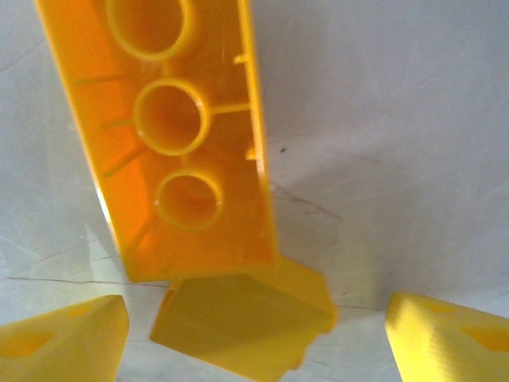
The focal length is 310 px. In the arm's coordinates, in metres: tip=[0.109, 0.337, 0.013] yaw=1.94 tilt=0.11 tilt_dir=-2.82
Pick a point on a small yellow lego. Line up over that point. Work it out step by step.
Small yellow lego: pixel (246, 318)
Where the gripper would land: (255, 310)
Gap right in the picture: about -0.002 m
Gap up in the picture: about 0.008 m, after correcting for the viewing angle (in raw pixels, the point is below the landing spot)
Picture right, in the arm's axes = (cos(yaw), sin(yaw)) = (cos(1.94), sin(1.94)) = (-0.361, 0.933)
Picture up, in the arm's axes = (-sin(yaw), cos(yaw)) = (-0.933, -0.361)
Move = gap right * picture right + gap up * picture up = -0.002 * (-0.361, 0.933) + 0.008 * (-0.933, -0.361) = (-0.007, -0.005) m
Goal = tip + move = (0.109, 0.337) + (-0.007, -0.005) = (0.102, 0.332) m
Length of the move = sqrt((-0.007)^2 + (-0.005)^2) = 0.009 m
Lined up before the move (within 0.02 m)? 0.009 < 0.02, so yes
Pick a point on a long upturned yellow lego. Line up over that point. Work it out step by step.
Long upturned yellow lego: pixel (174, 135)
Where the gripper would land: (255, 310)
Gap right in the picture: about -0.015 m
Gap up in the picture: about 0.054 m
Picture right, in the arm's axes = (cos(yaw), sin(yaw)) = (cos(1.94), sin(1.94)) = (-0.361, 0.933)
Picture up, in the arm's axes = (-sin(yaw), cos(yaw)) = (-0.933, -0.361)
Move = gap right * picture right + gap up * picture up = -0.015 * (-0.361, 0.933) + 0.054 * (-0.933, -0.361) = (-0.045, -0.033) m
Goal = tip + move = (0.109, 0.337) + (-0.045, -0.033) = (0.064, 0.304) m
Length of the move = sqrt((-0.045)^2 + (-0.033)^2) = 0.056 m
Lined up before the move (within 0.02 m)? 0.056 >= 0.02, so no
